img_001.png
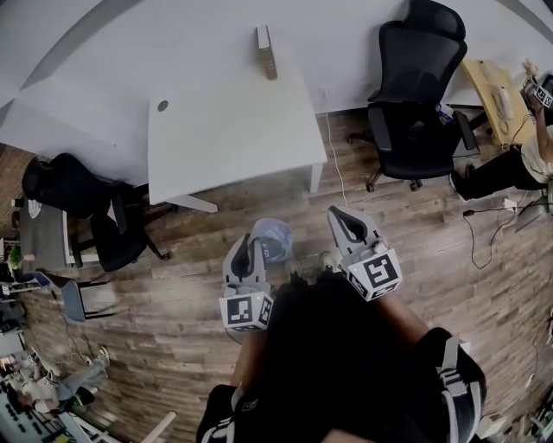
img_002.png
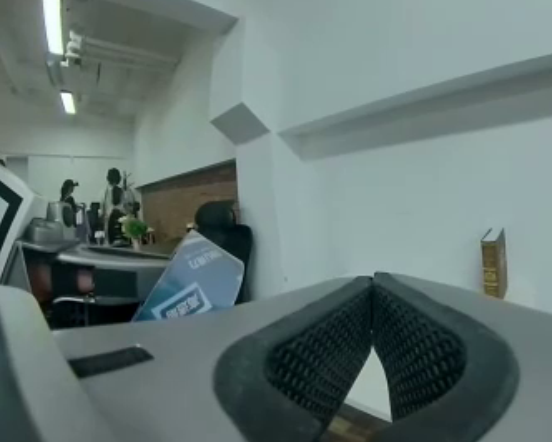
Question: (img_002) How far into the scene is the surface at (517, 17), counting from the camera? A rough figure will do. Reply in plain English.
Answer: The distance from the camera to the surface at (517, 17) is 30cm.

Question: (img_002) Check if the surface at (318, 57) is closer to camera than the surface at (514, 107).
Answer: no

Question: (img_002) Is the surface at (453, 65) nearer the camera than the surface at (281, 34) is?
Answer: yes

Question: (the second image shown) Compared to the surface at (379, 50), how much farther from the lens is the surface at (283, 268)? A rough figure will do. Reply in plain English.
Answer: Relative to the camera, the surface at (283, 268) is deeper than the surface at (379, 50) by 60cm.

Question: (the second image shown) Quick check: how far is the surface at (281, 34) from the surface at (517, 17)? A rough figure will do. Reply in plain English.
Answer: The direct distance between the surface at (281, 34) and the surface at (517, 17) works out to 111cm.

